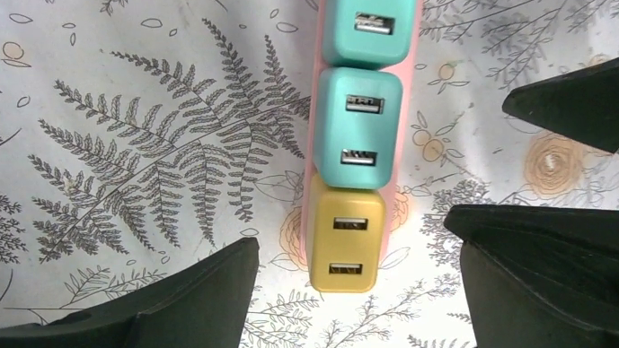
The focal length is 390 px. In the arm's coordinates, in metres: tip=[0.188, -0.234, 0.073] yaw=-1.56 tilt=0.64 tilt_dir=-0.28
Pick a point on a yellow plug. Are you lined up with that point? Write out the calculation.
Yellow plug: pixel (346, 211)
Spot straight below the gripper: (360, 245)
Offset right in the picture ≈ -0.007 m
Offset up in the picture ≈ 0.016 m
Picture right, in the arm's axes = (cos(yaw), sin(yaw)) = (cos(-1.56), sin(-1.56)) = (0.011, -1.000)
Picture up, in the arm's axes = (-sin(yaw), cos(yaw)) = (1.000, 0.011)
Move = offset right × picture right + offset up × picture up = -0.007 × (0.011, -1.000) + 0.016 × (1.000, 0.011) = (0.016, 0.007) m
Target = tip + move = (0.188, -0.234) + (0.016, 0.007) = (0.204, -0.227) m
Length of the move = √(0.016² + 0.007²) = 0.017 m
Lined up (within 0.02 m)? 0.017 < 0.02, so yes
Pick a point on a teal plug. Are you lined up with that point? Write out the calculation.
Teal plug: pixel (359, 93)
Spot straight below the gripper: (360, 245)
Offset right in the picture ≈ -0.002 m
Offset up in the picture ≈ 0.057 m
Picture right, in the arm's axes = (cos(yaw), sin(yaw)) = (cos(-1.56), sin(-1.56)) = (0.011, -1.000)
Picture up, in the arm's axes = (-sin(yaw), cos(yaw)) = (1.000, 0.011)
Move = offset right × picture right + offset up × picture up = -0.002 × (0.011, -1.000) + 0.057 × (1.000, 0.011) = (0.057, 0.003) m
Target = tip + move = (0.188, -0.234) + (0.057, 0.003) = (0.245, -0.231) m
Length of the move = √(0.057² + 0.003²) = 0.057 m
Lined up (within 0.02 m)? 0.057 ≥ 0.02, so no
